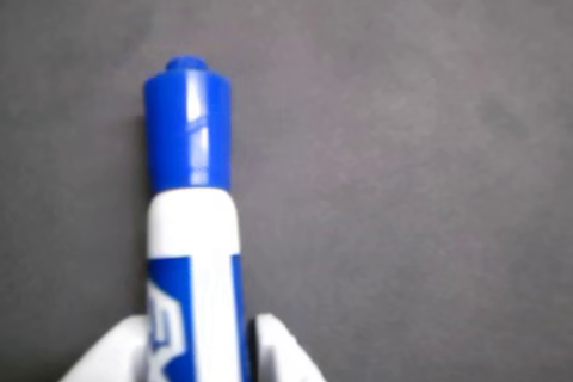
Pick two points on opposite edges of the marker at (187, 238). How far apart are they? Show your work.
Physical size ≈ 1.5 cm
Opposite edges: (149, 239), (238, 238)
Size in the image = √((238 − 149)² + (239 − 238)²) = 89 px
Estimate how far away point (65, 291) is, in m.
0.079
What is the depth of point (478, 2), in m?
0.097
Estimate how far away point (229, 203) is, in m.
0.071
